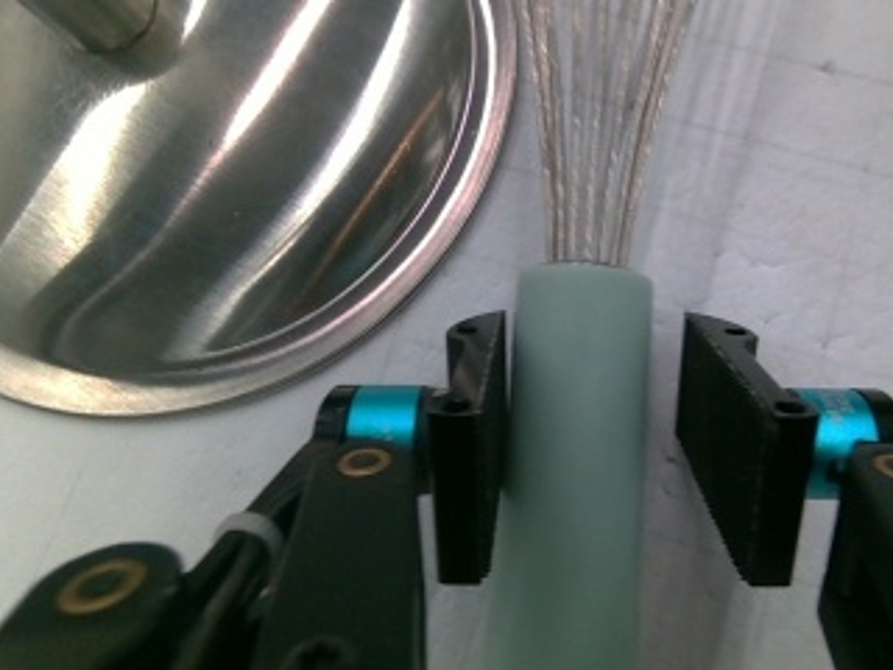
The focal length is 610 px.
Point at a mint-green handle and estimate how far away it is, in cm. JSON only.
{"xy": [562, 609], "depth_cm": 7.7}
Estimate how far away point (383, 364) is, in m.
0.116
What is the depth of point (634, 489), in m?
0.082
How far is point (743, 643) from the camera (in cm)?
10.5
